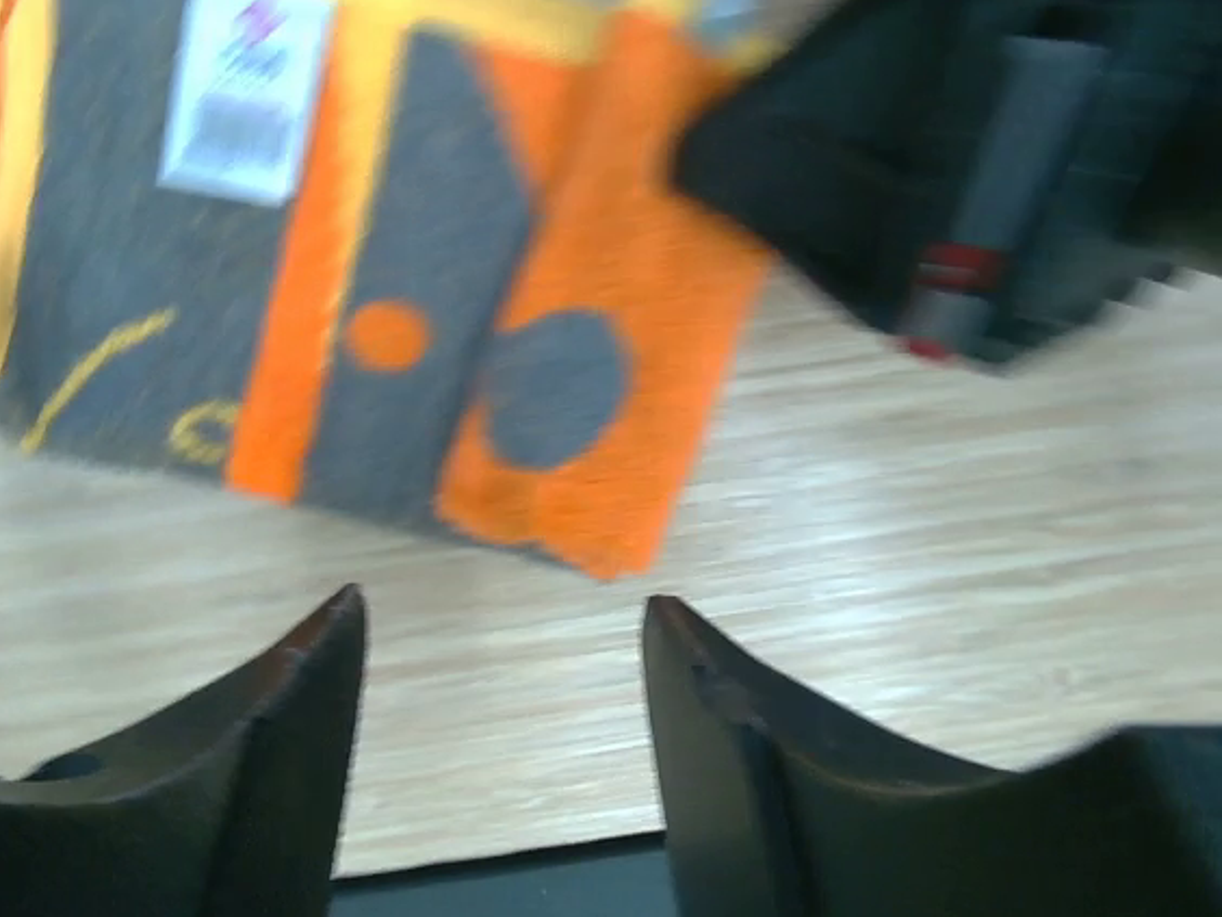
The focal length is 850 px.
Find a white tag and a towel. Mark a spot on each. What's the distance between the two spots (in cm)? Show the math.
White tag: at (252, 55), depth ~ 19.5 cm
Towel: at (473, 337), depth ~ 21.0 cm
Difference in the image plane ~ 8.0 cm
Depth difference = 21.0 - 19.5 = 1.5 cm
Distance = sqrt(difference in the image plane**2 + depth difference**2) = sqrt(8.0**2 + 1.5**2) = 8.1 cm
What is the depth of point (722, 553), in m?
0.240
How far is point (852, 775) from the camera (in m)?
0.072
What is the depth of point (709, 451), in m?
0.234
